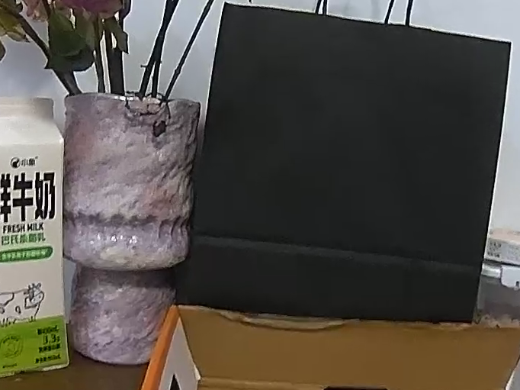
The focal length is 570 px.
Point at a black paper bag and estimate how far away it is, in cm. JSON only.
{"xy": [345, 169], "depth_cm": 46.5}
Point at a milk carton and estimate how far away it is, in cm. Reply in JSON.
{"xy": [18, 141], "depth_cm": 39.5}
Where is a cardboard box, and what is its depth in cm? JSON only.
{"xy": [315, 369], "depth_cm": 48.0}
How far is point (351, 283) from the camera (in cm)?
48.3
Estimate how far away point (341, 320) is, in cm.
48.6
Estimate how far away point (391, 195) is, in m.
0.47
